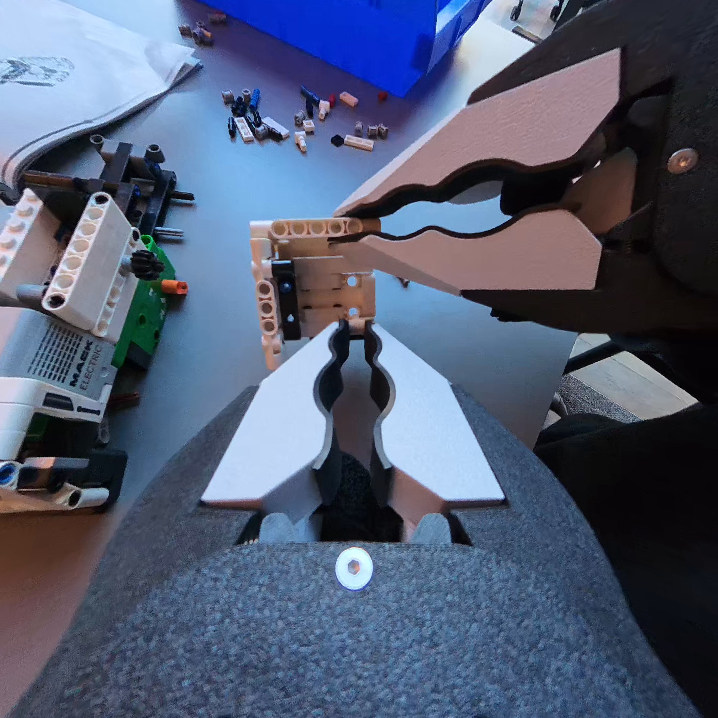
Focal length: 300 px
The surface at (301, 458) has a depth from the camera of 72 mm.
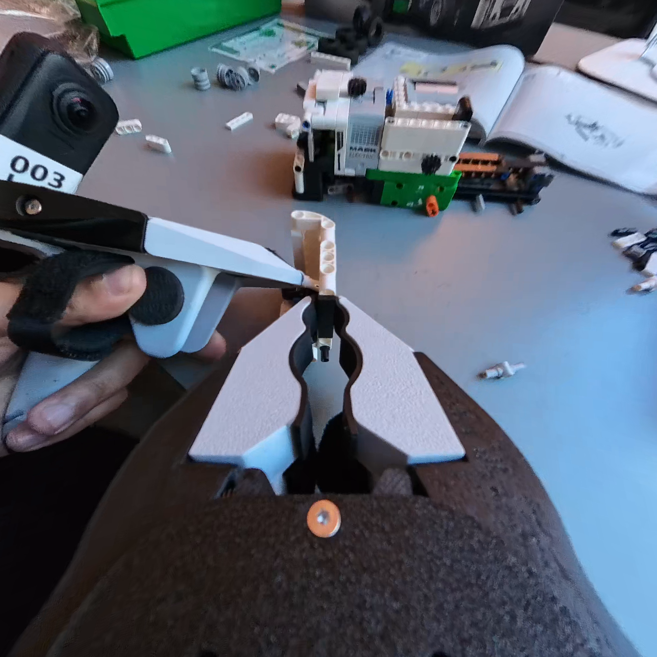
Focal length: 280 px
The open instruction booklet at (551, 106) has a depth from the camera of 294 mm.
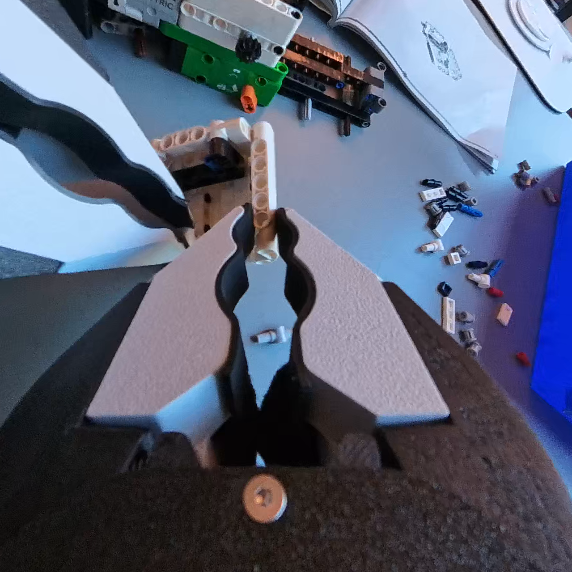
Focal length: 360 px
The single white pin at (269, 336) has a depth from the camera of 186 mm.
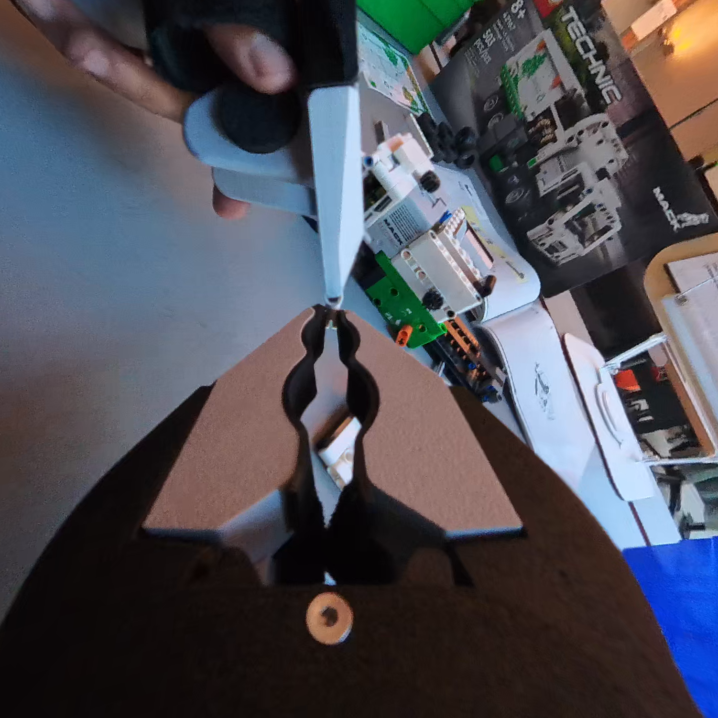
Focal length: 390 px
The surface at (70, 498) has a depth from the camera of 121 mm.
